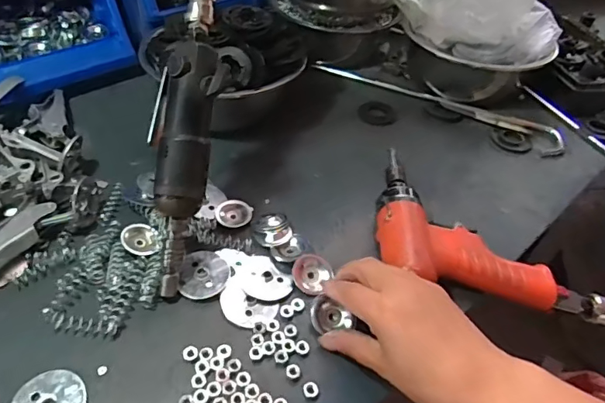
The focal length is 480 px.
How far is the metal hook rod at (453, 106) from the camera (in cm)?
62.3
